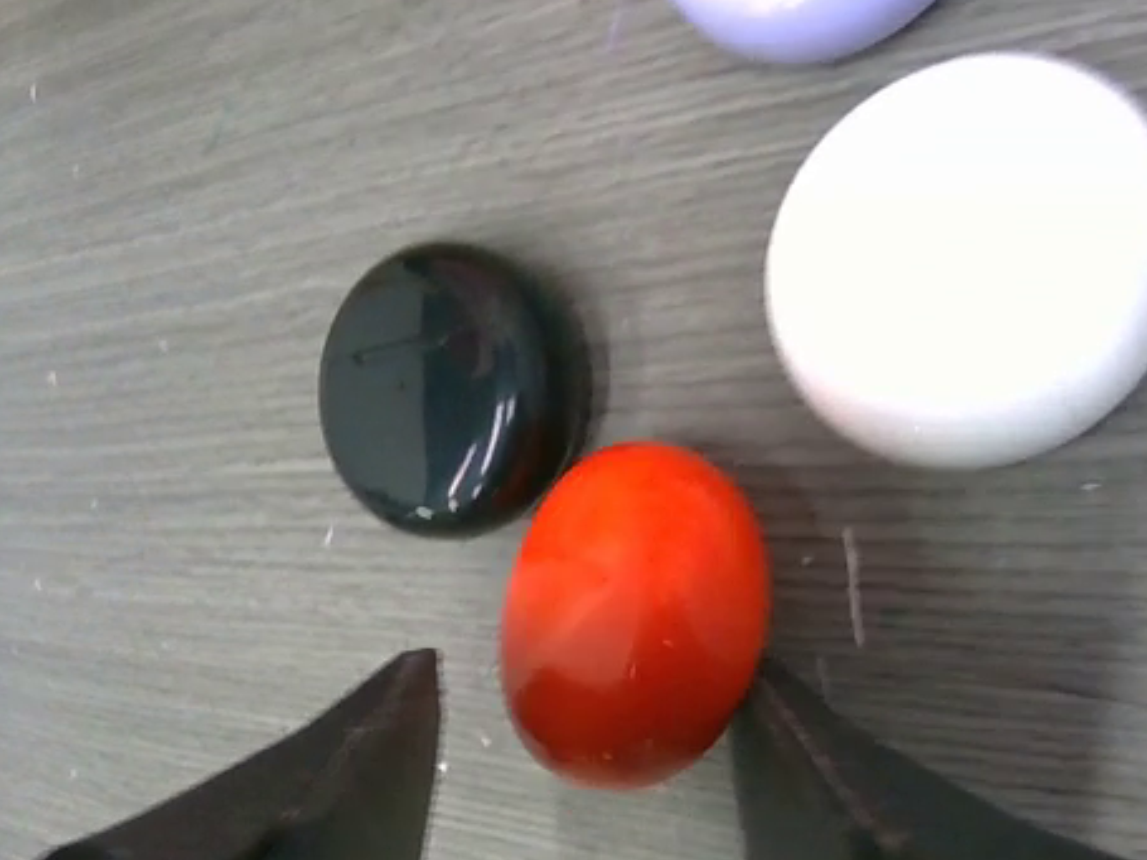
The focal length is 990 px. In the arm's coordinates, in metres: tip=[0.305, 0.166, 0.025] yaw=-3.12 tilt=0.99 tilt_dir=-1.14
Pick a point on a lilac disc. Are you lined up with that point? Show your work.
Lilac disc: at (777, 3)
Spot straight below the gripper: (584, 677)
Gap right in the image ≈ 0.033 m
Gap up in the image ≈ 0.089 m
Image right, in the arm's axes = (cos(yaw), sin(yaw)) = (cos(-3.12), sin(-3.12)) = (-1.000, -0.022)
Image up, in the arm's axes = (-sin(yaw), cos(yaw)) = (0.022, -1.000)
Move = gap right · image right + gap up · image up = 0.033 · (-1.000, -0.022) + 0.089 · (0.022, -1.000) = (-0.031, -0.090) m
New position = tip + move = (0.305, 0.166) + (-0.031, -0.090) = (0.274, 0.076) m
Length of the move = √((-0.031)² + (-0.090)²) = 0.095 m
Lined up (within 0.02 m)? 0.095 ≥ 0.02, so no
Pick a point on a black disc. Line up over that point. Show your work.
Black disc: at (452, 369)
Spot straight below the gripper: (584, 677)
Gap right in the image ≈ -0.020 m
Gap up in the image ≈ 0.046 m
Image right, in the arm's axes = (cos(yaw), sin(yaw)) = (cos(-3.12), sin(-3.12)) = (-1.000, -0.022)
Image up, in the arm's axes = (-sin(yaw), cos(yaw)) = (0.022, -1.000)
Move = gap right · image right + gap up · image up = -0.020 · (-1.000, -0.022) + 0.046 · (0.022, -1.000) = (0.021, -0.046) m
New position = tip + move = (0.305, 0.166) + (0.021, -0.046) = (0.326, 0.120) m
Length of the move = √(0.021² + (-0.046)²) = 0.051 m
Lined up already (within 0.02 m)? 0.051 ≥ 0.02, so no
